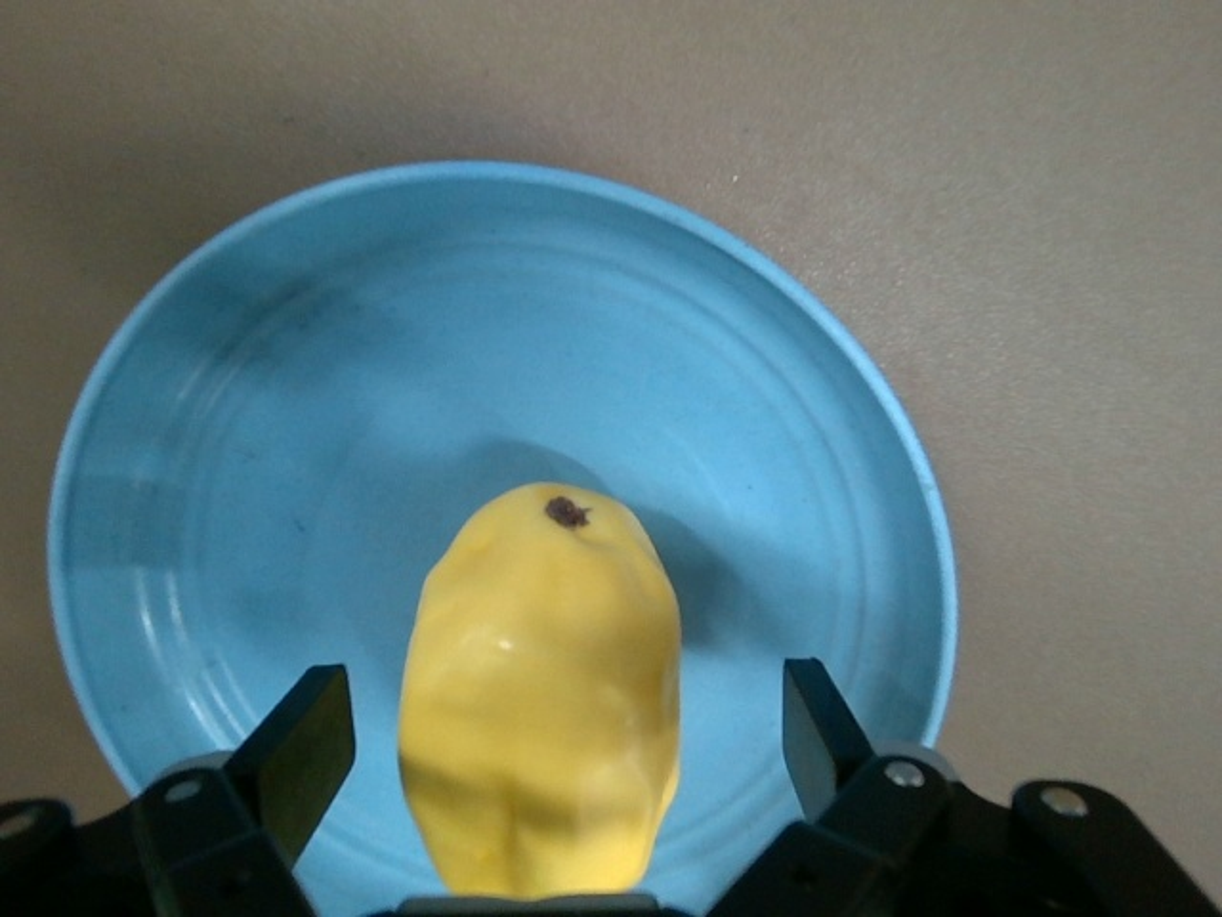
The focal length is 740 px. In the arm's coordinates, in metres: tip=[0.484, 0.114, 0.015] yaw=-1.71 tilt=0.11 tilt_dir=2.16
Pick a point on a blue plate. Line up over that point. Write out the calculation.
Blue plate: pixel (409, 342)
Spot straight below the gripper: (567, 730)
Gap right in the image: about -0.034 m
Gap up in the image: about 0.085 m
Image right, in the arm's axes = (cos(yaw), sin(yaw)) = (cos(-1.71), sin(-1.71)) = (-0.139, -0.990)
Image up, in the arm's axes = (-sin(yaw), cos(yaw)) = (0.990, -0.139)
Move = gap right * image right + gap up * image up = -0.034 * (-0.139, -0.990) + 0.085 * (0.990, -0.139) = (0.089, 0.022) m
Target = tip + move = (0.484, 0.114) + (0.089, 0.022) = (0.573, 0.136) m
Length of the move = sqrt(0.089^2 + 0.022^2) = 0.092 m
Lined up already (within 0.02 m)? 0.092 >= 0.02, so no
